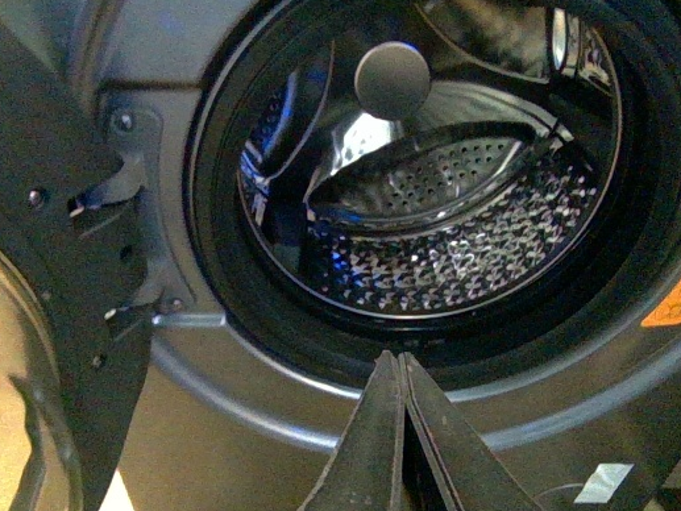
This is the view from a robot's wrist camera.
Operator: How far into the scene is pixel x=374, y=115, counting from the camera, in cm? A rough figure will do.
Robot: Pixel x=374, y=115 lies at roughly 76 centimeters from the camera.
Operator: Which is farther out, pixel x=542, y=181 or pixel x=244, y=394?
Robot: Of pixel x=542, y=181 and pixel x=244, y=394, the camera is farther from pixel x=542, y=181.
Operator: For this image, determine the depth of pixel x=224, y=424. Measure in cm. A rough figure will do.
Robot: The depth of pixel x=224, y=424 is 48 centimeters.
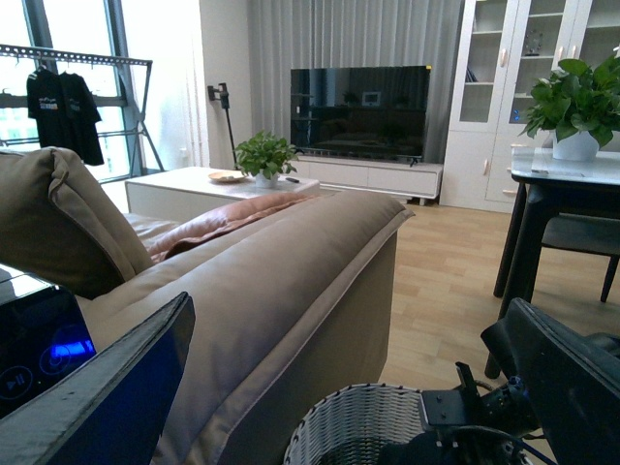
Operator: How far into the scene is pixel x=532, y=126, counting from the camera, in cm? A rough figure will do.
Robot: Pixel x=532, y=126 lies at roughly 144 centimeters from the camera.
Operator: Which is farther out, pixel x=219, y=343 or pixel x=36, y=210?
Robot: Of pixel x=219, y=343 and pixel x=36, y=210, the camera is farther from pixel x=36, y=210.
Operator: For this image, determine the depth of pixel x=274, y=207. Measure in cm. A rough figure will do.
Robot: The depth of pixel x=274, y=207 is 107 centimeters.
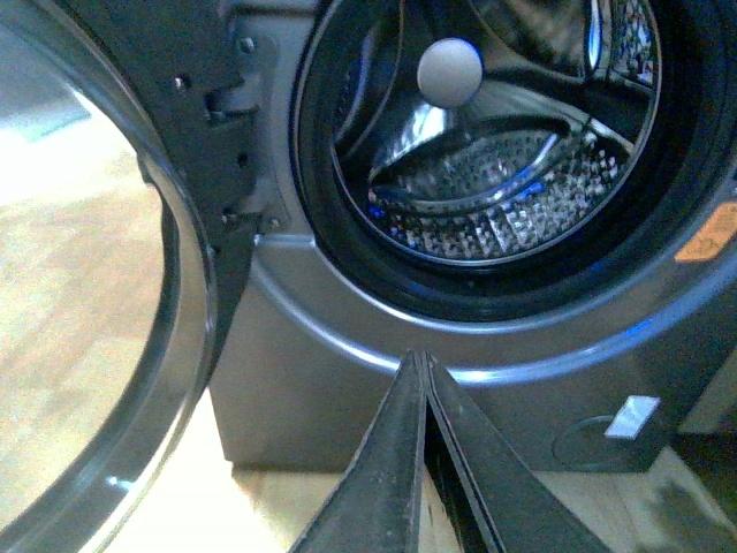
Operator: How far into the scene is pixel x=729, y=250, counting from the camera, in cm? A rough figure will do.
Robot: Pixel x=729, y=250 lies at roughly 43 centimeters from the camera.
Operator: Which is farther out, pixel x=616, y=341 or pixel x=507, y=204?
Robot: Of pixel x=616, y=341 and pixel x=507, y=204, the camera is farther from pixel x=507, y=204.
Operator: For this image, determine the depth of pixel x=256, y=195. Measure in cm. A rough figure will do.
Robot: The depth of pixel x=256, y=195 is 38 centimeters.
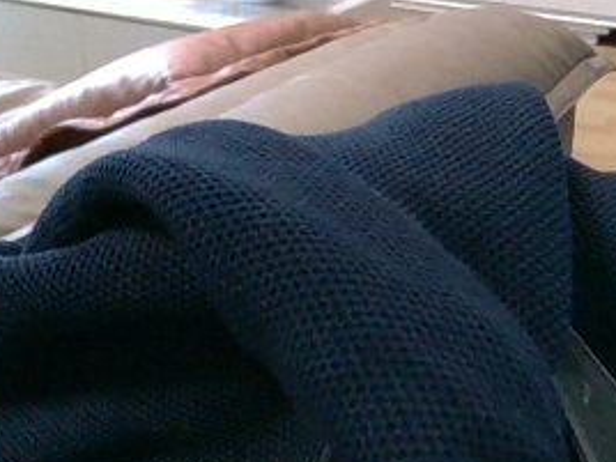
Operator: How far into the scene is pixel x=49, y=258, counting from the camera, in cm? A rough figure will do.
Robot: Pixel x=49, y=258 lies at roughly 9 centimeters from the camera.
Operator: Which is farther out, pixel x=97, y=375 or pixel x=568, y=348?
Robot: Of pixel x=97, y=375 and pixel x=568, y=348, the camera is farther from pixel x=97, y=375.
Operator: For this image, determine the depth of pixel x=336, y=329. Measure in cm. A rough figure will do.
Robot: The depth of pixel x=336, y=329 is 7 centimeters.
